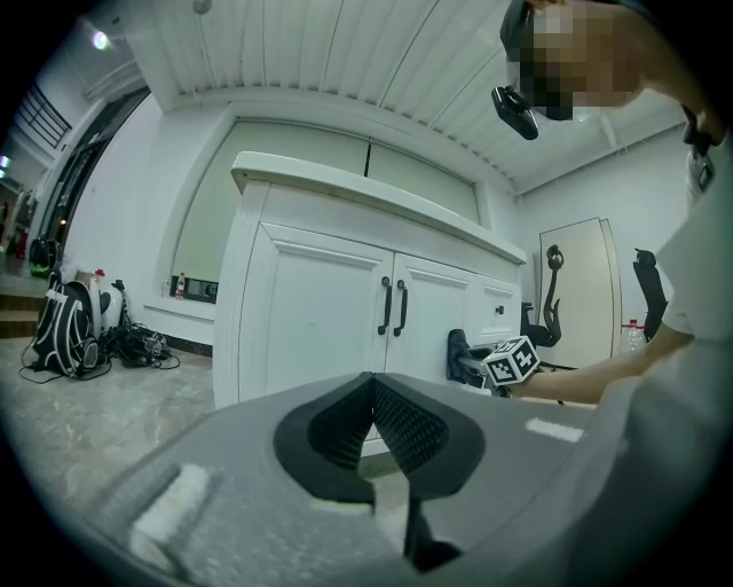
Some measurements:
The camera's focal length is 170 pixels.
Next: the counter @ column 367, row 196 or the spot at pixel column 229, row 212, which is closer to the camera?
the counter @ column 367, row 196

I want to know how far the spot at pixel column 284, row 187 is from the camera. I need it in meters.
0.295 meters

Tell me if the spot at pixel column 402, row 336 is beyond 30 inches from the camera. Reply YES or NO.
NO

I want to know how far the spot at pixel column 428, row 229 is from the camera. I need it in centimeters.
41.8 centimeters

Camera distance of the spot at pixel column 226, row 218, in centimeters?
119.4 centimeters

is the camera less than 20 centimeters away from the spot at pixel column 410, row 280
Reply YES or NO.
NO

